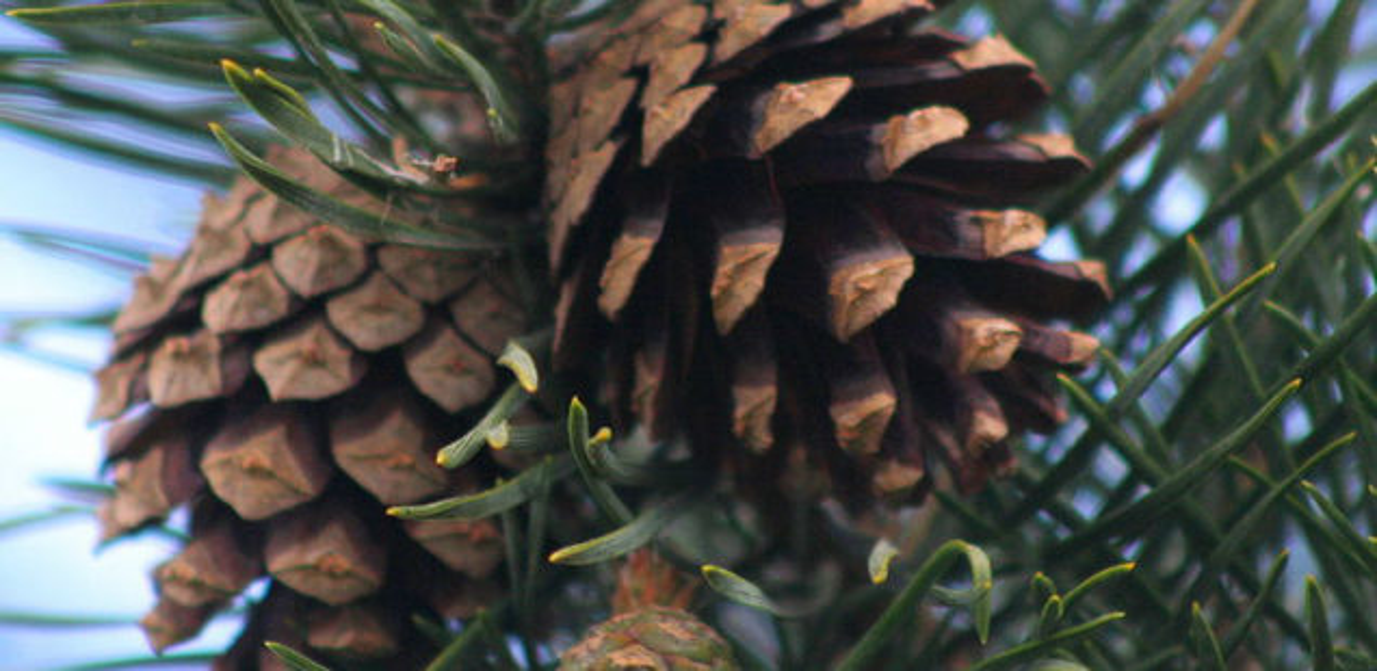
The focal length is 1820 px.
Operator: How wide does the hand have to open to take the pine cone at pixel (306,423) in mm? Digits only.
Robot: 57
